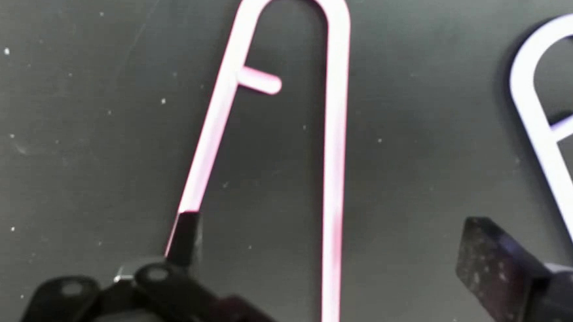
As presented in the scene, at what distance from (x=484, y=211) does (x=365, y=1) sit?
0.096m

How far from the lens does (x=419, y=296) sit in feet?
0.692

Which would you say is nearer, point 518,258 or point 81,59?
point 518,258

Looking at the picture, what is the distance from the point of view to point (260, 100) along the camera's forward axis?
175mm

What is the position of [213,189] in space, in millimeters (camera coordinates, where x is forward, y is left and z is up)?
(185, 28, -11)

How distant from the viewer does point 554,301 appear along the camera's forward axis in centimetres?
10.6

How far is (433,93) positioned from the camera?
18.1 cm

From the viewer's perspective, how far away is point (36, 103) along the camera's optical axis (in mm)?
167

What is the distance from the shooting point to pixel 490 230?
150 millimetres

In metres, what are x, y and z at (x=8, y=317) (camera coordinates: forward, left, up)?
(0.196, 0.120, -0.068)

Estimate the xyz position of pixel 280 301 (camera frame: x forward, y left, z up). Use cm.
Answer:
(20.6, 0.3, -6.1)

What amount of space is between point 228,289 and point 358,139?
0.273 feet

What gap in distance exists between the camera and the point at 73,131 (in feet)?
0.565

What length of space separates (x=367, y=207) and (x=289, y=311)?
58mm

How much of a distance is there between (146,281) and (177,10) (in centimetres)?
9.5

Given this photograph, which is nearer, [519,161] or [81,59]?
[81,59]

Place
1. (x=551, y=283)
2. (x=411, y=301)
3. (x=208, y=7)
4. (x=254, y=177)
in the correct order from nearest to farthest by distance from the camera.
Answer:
1. (x=551, y=283)
2. (x=208, y=7)
3. (x=254, y=177)
4. (x=411, y=301)

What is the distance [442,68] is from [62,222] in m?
0.155

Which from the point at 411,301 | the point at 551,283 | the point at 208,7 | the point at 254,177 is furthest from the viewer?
the point at 411,301

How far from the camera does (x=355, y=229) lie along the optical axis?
0.197 meters

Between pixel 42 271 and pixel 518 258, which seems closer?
pixel 518 258

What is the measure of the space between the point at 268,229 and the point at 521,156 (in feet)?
0.330

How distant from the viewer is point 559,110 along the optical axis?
187 mm
